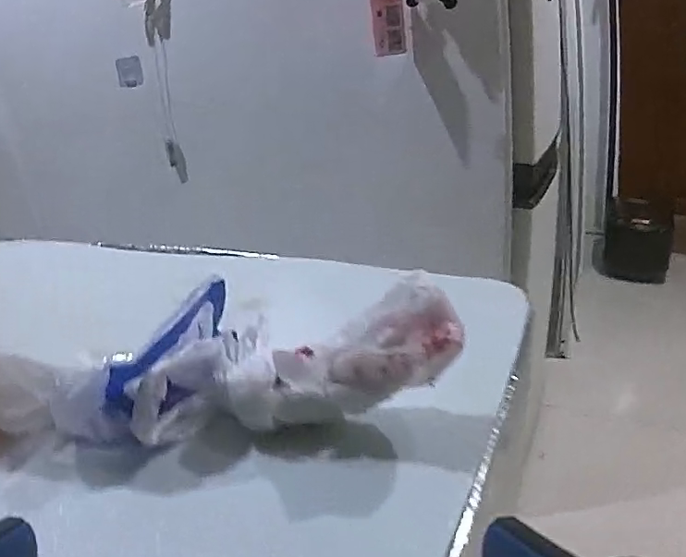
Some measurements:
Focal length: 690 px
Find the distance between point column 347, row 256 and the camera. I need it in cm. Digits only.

117.6

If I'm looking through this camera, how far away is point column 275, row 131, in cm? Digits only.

113.5

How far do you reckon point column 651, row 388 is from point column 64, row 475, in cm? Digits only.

171.0

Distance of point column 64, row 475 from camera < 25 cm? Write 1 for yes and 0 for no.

0

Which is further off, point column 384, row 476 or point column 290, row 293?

point column 290, row 293

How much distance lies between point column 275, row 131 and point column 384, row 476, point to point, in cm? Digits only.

88.8

